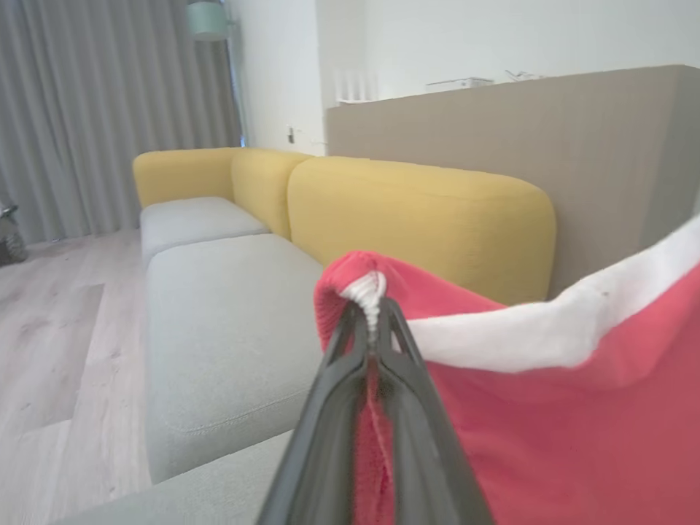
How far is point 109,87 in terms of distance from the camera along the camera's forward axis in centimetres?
296.3

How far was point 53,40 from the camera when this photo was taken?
106.96 inches

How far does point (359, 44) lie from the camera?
1816 mm

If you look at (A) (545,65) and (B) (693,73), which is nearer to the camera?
(B) (693,73)

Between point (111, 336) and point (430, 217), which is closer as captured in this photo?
point (430, 217)

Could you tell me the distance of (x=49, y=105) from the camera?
281.0cm

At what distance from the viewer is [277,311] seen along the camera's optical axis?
89.2 centimetres

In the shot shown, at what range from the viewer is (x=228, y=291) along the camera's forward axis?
1019 millimetres

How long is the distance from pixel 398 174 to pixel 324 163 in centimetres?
49.1

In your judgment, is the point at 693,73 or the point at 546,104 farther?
the point at 546,104

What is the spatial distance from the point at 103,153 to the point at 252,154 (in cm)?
166.6

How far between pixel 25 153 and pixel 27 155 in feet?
0.057

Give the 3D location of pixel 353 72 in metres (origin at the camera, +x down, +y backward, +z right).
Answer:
(-0.961, -1.835, 0.019)

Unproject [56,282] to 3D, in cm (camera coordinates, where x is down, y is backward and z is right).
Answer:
(12.0, -215.9, -174.4)

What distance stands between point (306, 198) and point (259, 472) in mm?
1088

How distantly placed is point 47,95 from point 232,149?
1471 millimetres

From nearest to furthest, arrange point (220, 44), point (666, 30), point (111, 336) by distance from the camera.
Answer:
point (666, 30) < point (111, 336) < point (220, 44)

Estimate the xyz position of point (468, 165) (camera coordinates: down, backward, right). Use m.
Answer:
(-0.291, -1.058, 0.355)

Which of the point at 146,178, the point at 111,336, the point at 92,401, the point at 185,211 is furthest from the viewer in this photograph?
the point at 146,178

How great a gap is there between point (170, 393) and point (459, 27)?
4.810 feet

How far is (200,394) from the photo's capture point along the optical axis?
639 millimetres

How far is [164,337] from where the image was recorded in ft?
2.740

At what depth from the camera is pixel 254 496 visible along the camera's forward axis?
41.4 cm
